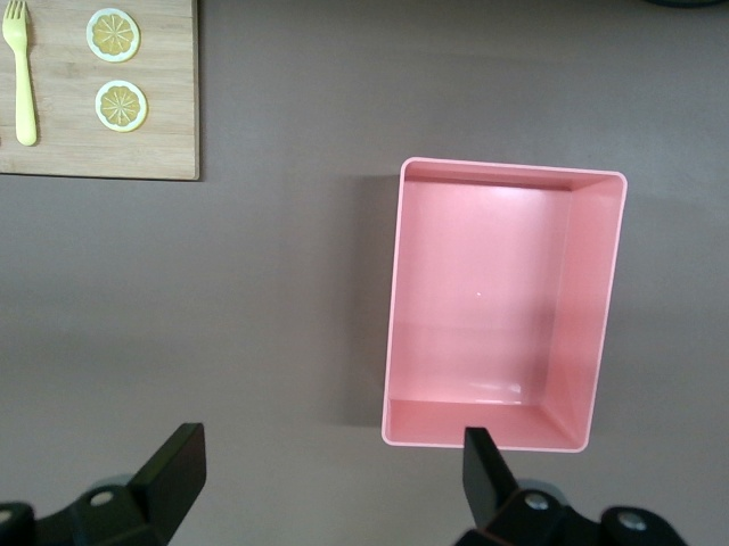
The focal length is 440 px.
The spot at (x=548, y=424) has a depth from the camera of 22.1 inches.
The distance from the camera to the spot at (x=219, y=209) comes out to 21.9 inches.
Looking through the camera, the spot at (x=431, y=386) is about 23.6 inches away.
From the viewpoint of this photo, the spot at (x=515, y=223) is 22.4 inches away.
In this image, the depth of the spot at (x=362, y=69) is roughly 21.1 inches.
